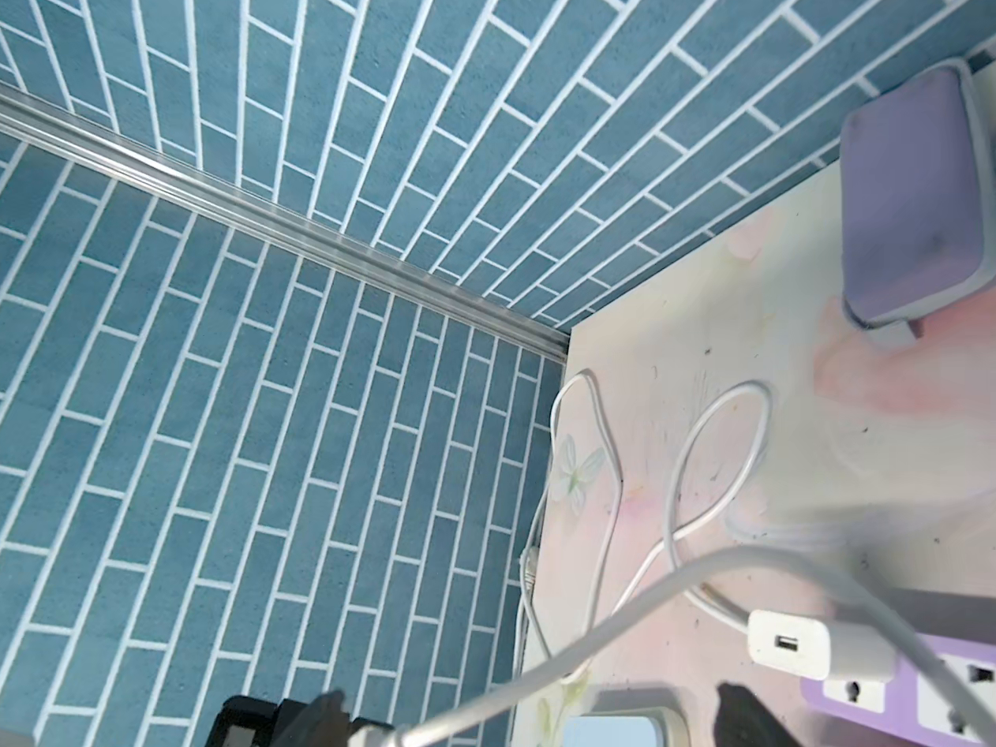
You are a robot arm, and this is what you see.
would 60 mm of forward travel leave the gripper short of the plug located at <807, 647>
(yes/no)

yes

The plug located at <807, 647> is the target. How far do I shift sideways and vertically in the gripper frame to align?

right by 143 mm, then down by 131 mm

